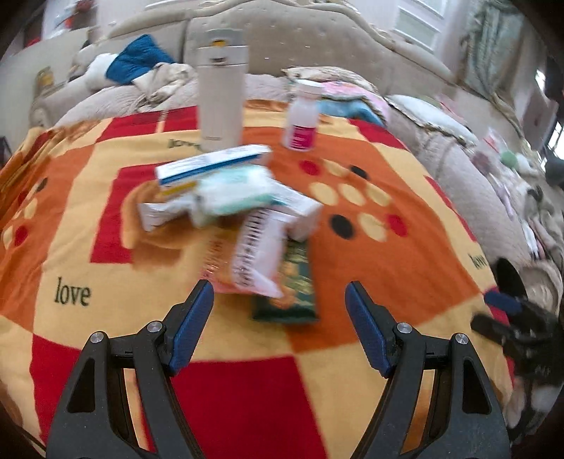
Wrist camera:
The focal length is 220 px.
Quick one: depth of the spot at (407, 67)? Reply in plain English.
=> In this image, the depth of the spot at (407, 67) is roughly 112.0 centimetres.
What is the distance between the spot at (407, 67) and the spot at (417, 85), measured point to point? Reply in plain English.
=> The spot at (407, 67) and the spot at (417, 85) sit about 18.5 centimetres from each other.
What distance separates the spot at (257, 301) from the camera? Reply in plain English.
=> Along the camera's viewing axis, the spot at (257, 301) is 15.5 centimetres out.
How much larger is the depth of the spot at (417, 85) than that of the spot at (249, 339)? Reply in plain English.
=> How much farther the spot at (417, 85) is than the spot at (249, 339) from the camera: 107.0 centimetres.
In terms of distance from the camera, does the spot at (270, 221) exceed the spot at (346, 94)?
=> no
The spot at (304, 206) is how far from the camera? Reply in plain English.
=> Relative to the camera, the spot at (304, 206) sits at a depth of 17.8 centimetres.
I'd like to know the distance between the spot at (249, 339) and the spot at (346, 94). Reply in plain English.
=> In the real scene, the spot at (249, 339) and the spot at (346, 94) are separated by 98.2 centimetres, point to point.
From the spot at (270, 221), how far is the spot at (257, 301)? Reply in plain English.
=> The estimated distance from the spot at (257, 301) to the spot at (270, 221) is 6.1 centimetres.
